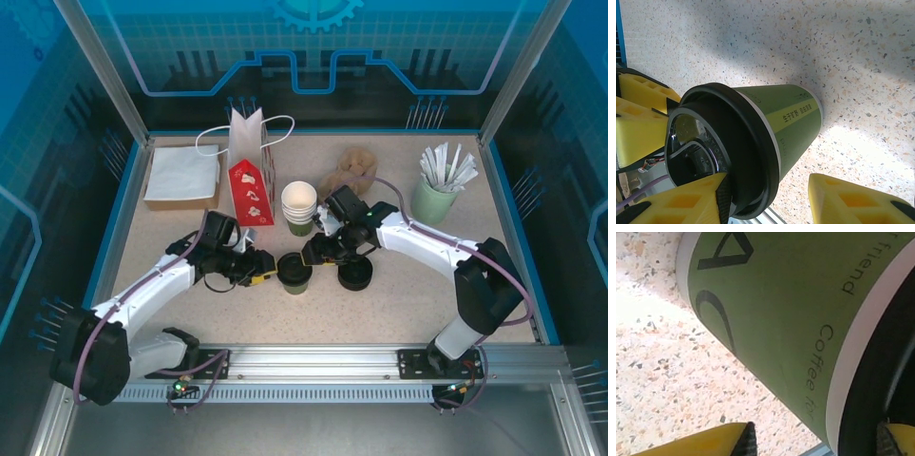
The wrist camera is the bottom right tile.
Query: Does pixel [889, 406] or pixel [619, 250] sit farther from the camera?
A: pixel [889, 406]
B: pixel [619, 250]
Result: B: pixel [619, 250]
Query: Does pixel [847, 295] or pixel [717, 329] sit farther from the camera?
A: pixel [847, 295]
B: pixel [717, 329]
Result: B: pixel [717, 329]
Query: Does pixel [822, 270] or pixel [747, 396] sit farther from the camera?
A: pixel [822, 270]
B: pixel [747, 396]
Result: B: pixel [747, 396]
Query: Please estimate how far pixel [847, 295] lies from pixel [747, 396].
A: 0.144 metres
B: 0.069 metres
Result: A: 0.144 metres
Query: Checking: how far is pixel [799, 387] from my camera right now?
A: 0.445 metres
B: 0.282 metres
C: 0.178 metres
D: 0.113 metres
Result: D: 0.113 metres
